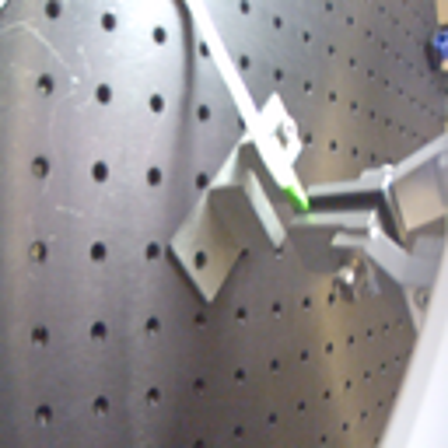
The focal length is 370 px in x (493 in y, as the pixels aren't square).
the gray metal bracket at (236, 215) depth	0.17 m
